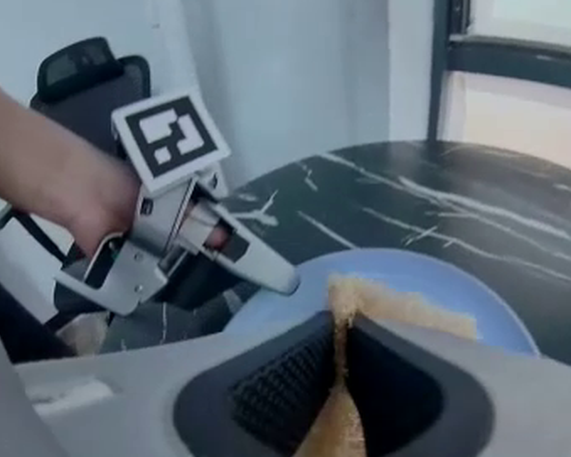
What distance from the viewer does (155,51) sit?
732 mm

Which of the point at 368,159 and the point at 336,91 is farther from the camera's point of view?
the point at 336,91

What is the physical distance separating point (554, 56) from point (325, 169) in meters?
0.639

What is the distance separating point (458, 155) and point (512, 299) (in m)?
0.326

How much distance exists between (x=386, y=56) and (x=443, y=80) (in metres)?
0.278

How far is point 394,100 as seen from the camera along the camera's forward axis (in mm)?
464

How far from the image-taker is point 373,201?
361 mm

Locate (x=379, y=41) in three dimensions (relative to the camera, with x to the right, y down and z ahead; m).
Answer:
(0.174, -0.371, 0.394)

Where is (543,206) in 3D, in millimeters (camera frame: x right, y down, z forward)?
(373, -16, 254)

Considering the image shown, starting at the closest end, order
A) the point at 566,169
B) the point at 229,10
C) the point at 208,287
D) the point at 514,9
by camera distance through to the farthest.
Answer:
the point at 208,287
the point at 566,169
the point at 514,9
the point at 229,10

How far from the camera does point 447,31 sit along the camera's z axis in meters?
0.447

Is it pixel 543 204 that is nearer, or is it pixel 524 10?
pixel 543 204

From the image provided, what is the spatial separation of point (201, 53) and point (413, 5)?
2.978 ft

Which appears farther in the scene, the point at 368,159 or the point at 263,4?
the point at 263,4

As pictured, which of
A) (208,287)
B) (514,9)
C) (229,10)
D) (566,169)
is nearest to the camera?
(208,287)

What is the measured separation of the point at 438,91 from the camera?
556 millimetres

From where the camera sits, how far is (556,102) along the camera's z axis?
1.226 ft

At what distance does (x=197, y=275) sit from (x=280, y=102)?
0.682m

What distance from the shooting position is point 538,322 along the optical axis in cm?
16.4

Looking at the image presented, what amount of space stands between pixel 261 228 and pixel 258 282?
16.2 centimetres

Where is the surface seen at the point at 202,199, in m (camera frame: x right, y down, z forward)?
(-0.063, -0.020, 0.194)

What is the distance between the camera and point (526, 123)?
1.557 ft

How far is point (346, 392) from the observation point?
4.48 inches
